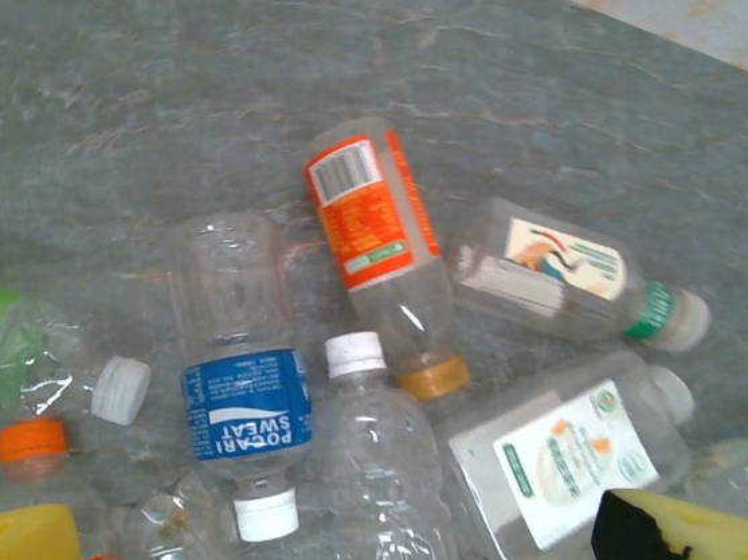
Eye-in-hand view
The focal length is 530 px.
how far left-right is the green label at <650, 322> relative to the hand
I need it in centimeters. right: 19.5 cm
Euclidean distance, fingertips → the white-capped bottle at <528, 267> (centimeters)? 23.9 cm
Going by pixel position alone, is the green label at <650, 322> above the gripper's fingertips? yes
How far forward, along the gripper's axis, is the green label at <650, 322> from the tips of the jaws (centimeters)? 22.4 cm
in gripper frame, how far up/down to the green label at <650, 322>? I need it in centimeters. down: 6.8 cm
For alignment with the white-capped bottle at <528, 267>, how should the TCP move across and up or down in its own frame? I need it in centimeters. right: 10.9 cm / down: 2.8 cm
